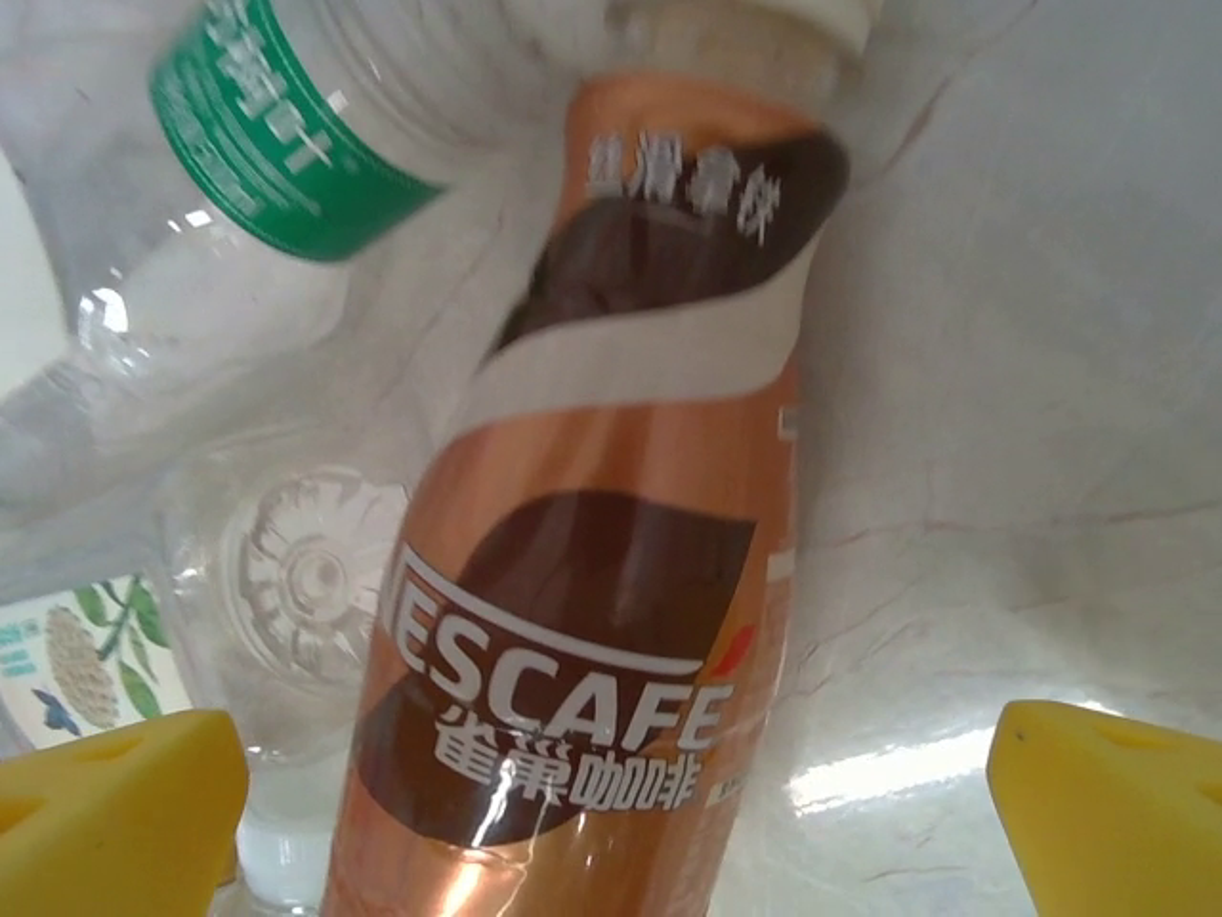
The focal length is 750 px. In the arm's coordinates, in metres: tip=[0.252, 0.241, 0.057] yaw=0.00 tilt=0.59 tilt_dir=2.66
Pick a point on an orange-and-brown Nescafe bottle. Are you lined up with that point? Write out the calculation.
Orange-and-brown Nescafe bottle: pixel (575, 658)
Spot straight below the gripper: (613, 744)
Offset right in the picture ≈ 0.000 m
Offset up in the picture ≈ 0.015 m
Picture right, in the arm's axes = (cos(yaw), sin(yaw)) = (cos(0.00), sin(0.00)) = (1.000, 0.000)
Picture up, in the arm's axes = (-sin(yaw), cos(yaw)) = (0.000, 1.000)
Move = offset right × picture right + offset up × picture up = 0.000 × (1.000, 0.000) + 0.015 × (0.000, 1.000) = (0.000, 0.015) m
Target = tip + move = (0.252, 0.241) + (0.000, 0.015) = (0.252, 0.256) m
Length of the move = √(0.000² + 0.015²) = 0.015 m
Lined up (within 0.02 m)? 0.015 < 0.02, so yes
